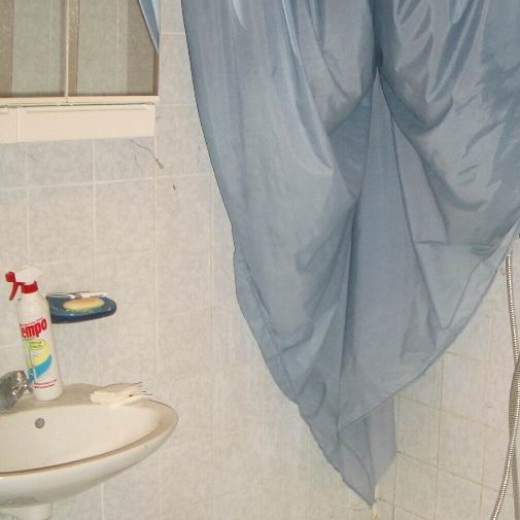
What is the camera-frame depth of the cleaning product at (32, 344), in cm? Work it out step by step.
Opposite edges: (22, 270), (50, 401)
Actual size parallel to the image plane ≈ 26.9 cm
Size in pixels = √((50 − 22)² + (401 − 270)²) = 134 px
Focal length ≈ 1070 px
Distance = focal length × actual size ÷ size in pixels = 1070 × 26.9 ÷ 134 = 214.8 cm
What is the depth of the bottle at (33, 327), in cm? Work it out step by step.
Opposite edges: (22, 269), (50, 400)
Actual size parallel to the image plane ≈ 26.9 cm
Size in pixels = √((50 − 22)² + (400 − 269)²) = 134 px
Distance = focal length × actual size ÷ size in pixels = 1070 × 26.9 ÷ 134 = 214.8 cm
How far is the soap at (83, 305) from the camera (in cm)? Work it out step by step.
Opposite edges: (62, 306), (104, 300)
Actual size parallel to the image plane ≈ 8.7 cm
Size in pixels = √((104 − 62)² + (306 − 300)²) = 42 px
Distance = focal length × actual size ÷ size in pixels = 1070 × 8.7 ÷ 42 = 221.6 cm
